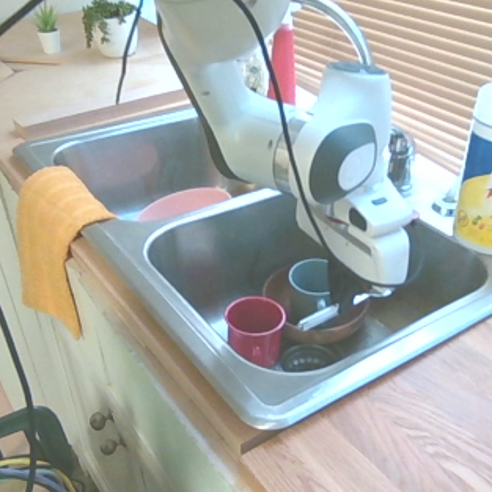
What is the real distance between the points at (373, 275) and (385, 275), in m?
0.025
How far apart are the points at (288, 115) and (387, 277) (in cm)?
22.6
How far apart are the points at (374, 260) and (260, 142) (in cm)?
20.4
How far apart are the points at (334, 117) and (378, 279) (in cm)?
21.2
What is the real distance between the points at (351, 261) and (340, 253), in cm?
2.4
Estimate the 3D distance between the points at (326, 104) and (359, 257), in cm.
20.7
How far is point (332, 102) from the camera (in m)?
0.649
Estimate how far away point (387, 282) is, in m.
0.749
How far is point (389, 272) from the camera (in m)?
0.743
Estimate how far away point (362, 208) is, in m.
0.726
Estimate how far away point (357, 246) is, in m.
0.778
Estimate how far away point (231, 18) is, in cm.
45.3
